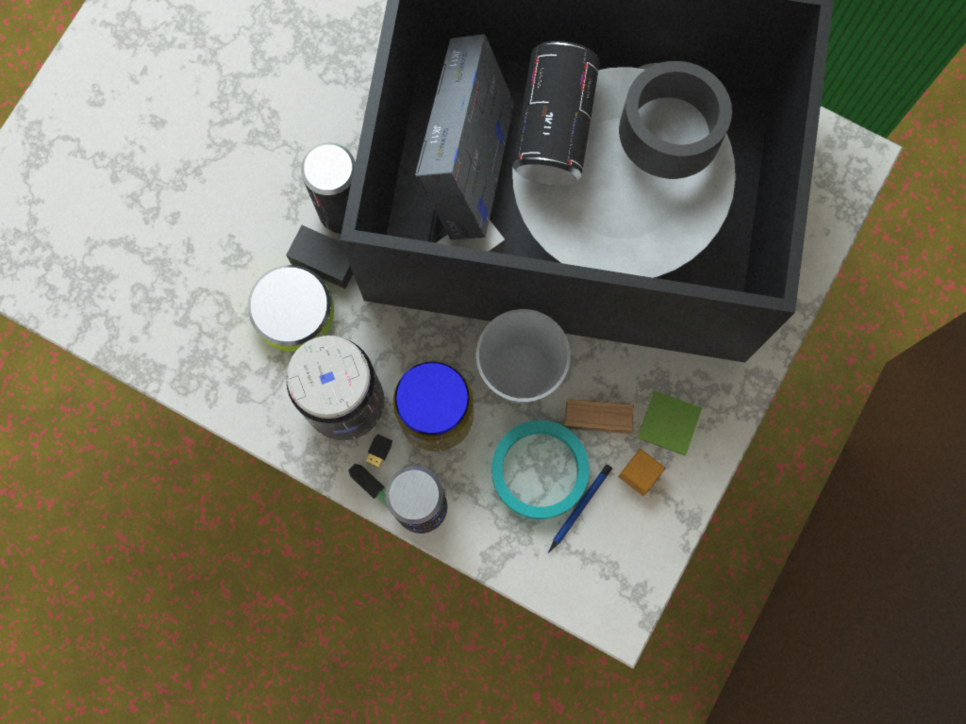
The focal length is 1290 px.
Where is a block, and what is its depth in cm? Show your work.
Pixel: (321, 256)
Endpoints: (315, 273), (331, 239)
Size in the image = √((331 − 315)² + (273 − 239)²) = 38 px
Physical size ≈ 3.9 cm
Depth = focal length × physical size ÷ size in the image = 1290 × 3.9 ÷ 38 = 132.4 cm
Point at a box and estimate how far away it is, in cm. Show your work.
Pixel: (466, 138)
Endpoints: (445, 229), (486, 37)
Size in the image = √((486 − 445)² + (229 − 37)²) = 196 px
Physical size ≈ 20.1 cm
Depth = focal length × physical size ÷ size in the image = 1290 × 20.1 ÷ 196 = 132.3 cm
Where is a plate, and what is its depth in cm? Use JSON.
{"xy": [628, 198], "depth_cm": 125.9}
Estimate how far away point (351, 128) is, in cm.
137.9
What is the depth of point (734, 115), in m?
1.377
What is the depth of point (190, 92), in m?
1.387
